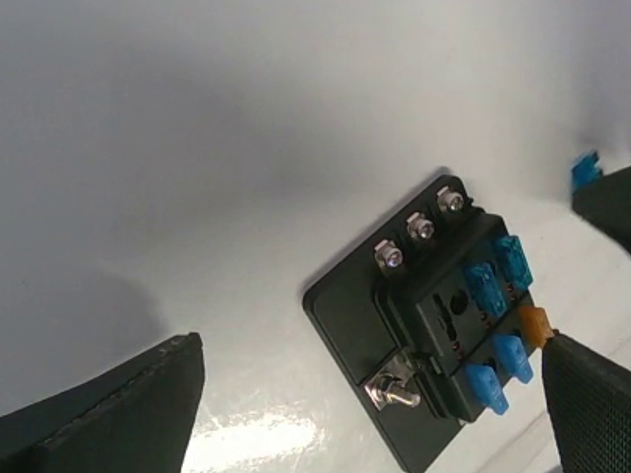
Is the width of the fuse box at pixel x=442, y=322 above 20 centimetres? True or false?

False.

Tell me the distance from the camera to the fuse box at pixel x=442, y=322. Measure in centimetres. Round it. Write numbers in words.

Nineteen centimetres.

